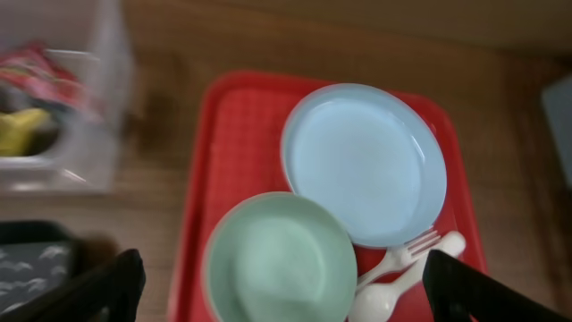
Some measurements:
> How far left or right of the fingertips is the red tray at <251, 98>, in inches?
left by 1.6
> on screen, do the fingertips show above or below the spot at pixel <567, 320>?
above
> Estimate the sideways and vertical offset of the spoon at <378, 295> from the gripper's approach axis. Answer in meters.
right by 0.085, down by 0.154
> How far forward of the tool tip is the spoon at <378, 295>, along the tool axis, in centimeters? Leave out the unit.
11.3
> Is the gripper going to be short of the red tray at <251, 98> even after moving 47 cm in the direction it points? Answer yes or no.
no
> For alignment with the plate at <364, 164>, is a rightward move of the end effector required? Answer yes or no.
yes
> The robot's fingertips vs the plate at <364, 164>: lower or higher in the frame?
lower
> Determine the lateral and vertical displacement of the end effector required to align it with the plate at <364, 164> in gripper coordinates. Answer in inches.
right by 3.4, down by 2.9
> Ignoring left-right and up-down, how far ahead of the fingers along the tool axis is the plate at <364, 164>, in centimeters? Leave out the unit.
21.9
